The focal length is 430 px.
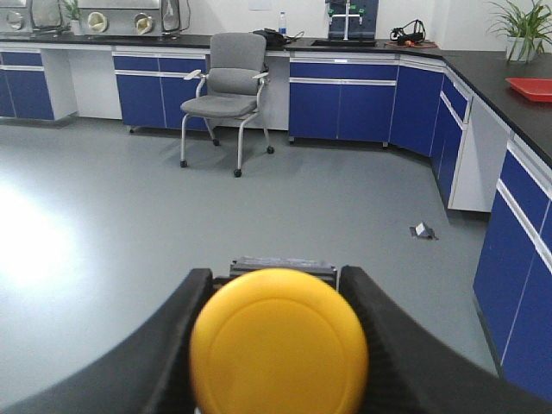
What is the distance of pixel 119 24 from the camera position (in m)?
3.506

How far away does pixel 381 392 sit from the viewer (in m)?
0.081

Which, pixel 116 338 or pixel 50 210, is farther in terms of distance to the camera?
pixel 50 210

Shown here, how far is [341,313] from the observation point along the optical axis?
91 millimetres

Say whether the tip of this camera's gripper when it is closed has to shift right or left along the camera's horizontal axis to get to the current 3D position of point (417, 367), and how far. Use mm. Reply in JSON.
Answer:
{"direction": "right", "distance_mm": 23}

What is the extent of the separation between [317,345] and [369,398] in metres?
0.016

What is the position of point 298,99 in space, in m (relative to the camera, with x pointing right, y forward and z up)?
(0.182, 3.306, 0.726)

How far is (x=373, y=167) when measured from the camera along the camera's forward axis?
9.883 ft

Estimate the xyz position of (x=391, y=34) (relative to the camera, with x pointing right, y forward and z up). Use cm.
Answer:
(90.7, 337.0, 124.3)

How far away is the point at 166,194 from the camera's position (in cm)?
262.0

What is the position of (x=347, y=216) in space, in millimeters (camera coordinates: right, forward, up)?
(396, 2356, -131)

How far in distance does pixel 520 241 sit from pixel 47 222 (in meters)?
2.201

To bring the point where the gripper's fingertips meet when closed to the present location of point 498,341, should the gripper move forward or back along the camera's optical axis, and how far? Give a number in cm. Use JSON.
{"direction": "forward", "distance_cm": 125.8}

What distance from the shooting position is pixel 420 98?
9.750ft

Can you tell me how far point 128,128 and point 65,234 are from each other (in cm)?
189.6

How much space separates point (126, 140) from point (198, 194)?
1341mm

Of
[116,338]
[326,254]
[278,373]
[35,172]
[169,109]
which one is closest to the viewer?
[278,373]

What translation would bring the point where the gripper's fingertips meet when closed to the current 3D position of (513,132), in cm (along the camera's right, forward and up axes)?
(76.1, 125.7, 22.5)

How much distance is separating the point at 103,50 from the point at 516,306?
3.395m

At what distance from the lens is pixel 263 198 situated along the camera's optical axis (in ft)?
8.414

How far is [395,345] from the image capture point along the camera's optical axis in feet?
0.260

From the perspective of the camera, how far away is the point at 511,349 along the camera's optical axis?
1.271m

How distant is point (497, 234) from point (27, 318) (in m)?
1.736

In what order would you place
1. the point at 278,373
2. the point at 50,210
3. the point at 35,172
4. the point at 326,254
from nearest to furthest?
the point at 278,373 < the point at 326,254 < the point at 50,210 < the point at 35,172

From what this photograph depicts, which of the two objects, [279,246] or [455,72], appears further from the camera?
[455,72]

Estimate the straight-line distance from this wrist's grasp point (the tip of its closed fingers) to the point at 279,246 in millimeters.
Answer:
1977

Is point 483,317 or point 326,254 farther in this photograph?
point 326,254
